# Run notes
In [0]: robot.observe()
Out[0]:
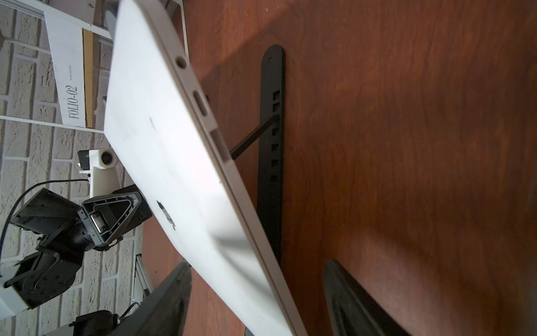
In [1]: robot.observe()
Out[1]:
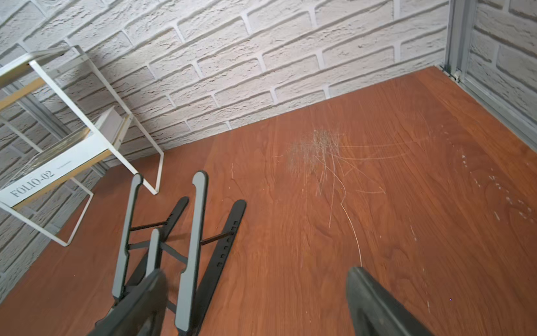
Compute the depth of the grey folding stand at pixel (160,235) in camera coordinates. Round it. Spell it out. Thirty-eight centimetres.
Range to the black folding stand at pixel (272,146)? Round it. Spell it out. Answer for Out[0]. Eighteen centimetres.
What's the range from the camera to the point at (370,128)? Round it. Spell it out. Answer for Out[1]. Forty-six centimetres.
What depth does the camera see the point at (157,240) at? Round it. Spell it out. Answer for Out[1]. Thirty-seven centimetres.
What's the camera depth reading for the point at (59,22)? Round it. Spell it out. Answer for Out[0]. Twenty-nine centimetres.
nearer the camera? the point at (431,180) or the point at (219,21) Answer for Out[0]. The point at (431,180).
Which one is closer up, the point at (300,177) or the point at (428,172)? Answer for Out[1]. The point at (428,172).
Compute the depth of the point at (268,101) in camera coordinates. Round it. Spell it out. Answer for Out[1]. Sixty-four centimetres.
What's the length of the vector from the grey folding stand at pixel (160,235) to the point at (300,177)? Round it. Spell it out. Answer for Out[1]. Twenty-eight centimetres.
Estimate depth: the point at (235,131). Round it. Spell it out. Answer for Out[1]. Sixty-seven centimetres.
